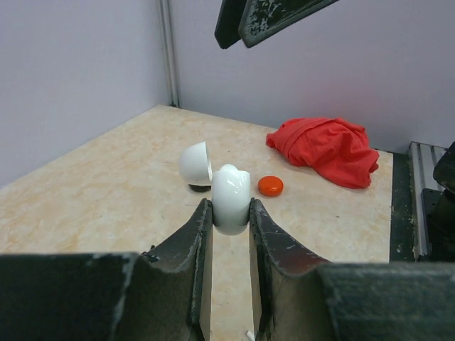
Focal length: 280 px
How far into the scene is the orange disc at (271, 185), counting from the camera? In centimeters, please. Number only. 52.9
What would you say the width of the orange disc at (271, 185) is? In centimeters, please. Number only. 4.7
